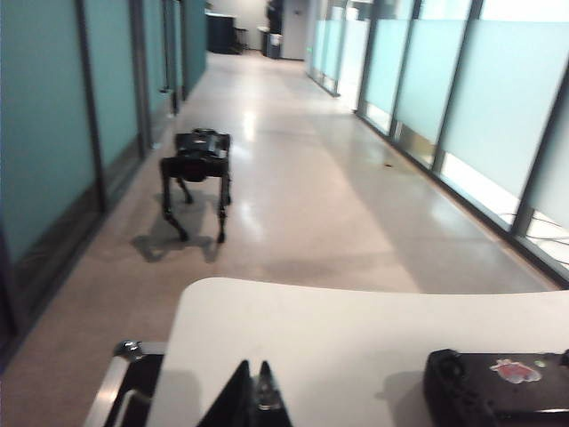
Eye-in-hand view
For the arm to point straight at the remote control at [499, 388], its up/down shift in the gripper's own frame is 28.5 centimetres down.
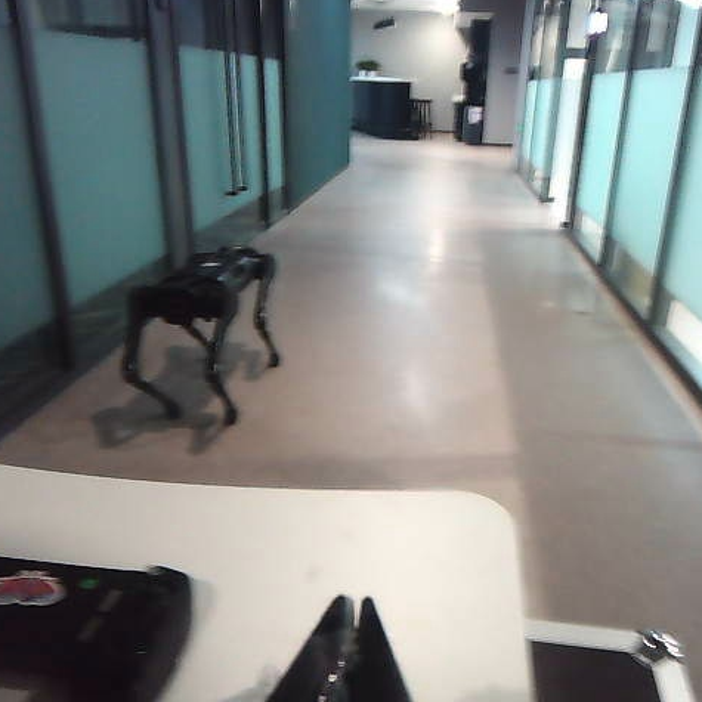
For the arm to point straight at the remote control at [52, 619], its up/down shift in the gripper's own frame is 29.1 centimetres down.
